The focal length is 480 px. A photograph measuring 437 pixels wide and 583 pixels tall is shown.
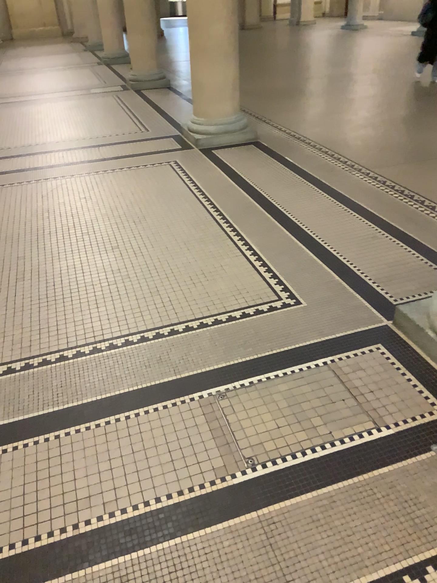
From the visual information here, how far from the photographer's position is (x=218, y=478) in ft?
5.65

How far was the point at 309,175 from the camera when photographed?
440 centimetres

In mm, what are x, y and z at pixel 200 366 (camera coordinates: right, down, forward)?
(-80, 377, 2234)

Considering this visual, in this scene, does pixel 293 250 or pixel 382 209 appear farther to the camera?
pixel 382 209

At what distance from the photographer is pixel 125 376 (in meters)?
2.21

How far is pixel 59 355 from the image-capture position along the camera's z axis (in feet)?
7.73

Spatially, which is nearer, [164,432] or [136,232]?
[164,432]

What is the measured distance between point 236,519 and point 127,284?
1656mm

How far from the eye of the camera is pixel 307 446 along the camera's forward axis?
1.82 metres

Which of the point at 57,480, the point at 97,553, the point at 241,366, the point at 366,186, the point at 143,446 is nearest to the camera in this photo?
the point at 97,553

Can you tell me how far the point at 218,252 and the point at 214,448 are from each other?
1.60 meters

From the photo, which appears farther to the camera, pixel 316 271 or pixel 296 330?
pixel 316 271

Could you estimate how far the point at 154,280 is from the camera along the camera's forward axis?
294 centimetres

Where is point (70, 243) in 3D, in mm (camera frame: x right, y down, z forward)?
(-1048, -296, 3438)

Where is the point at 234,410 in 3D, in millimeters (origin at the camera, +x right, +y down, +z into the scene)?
(70, 518, 2002)

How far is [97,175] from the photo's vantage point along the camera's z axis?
15.3 feet

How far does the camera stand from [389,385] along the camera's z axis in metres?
2.06

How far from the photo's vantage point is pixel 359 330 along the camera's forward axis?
2402 mm

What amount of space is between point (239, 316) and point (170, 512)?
1.16 metres

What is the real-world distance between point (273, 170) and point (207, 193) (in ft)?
2.63

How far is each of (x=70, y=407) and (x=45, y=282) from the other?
46.1 inches

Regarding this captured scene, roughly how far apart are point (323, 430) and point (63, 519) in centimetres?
99

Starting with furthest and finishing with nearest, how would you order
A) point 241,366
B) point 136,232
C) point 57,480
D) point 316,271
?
1. point 136,232
2. point 316,271
3. point 241,366
4. point 57,480
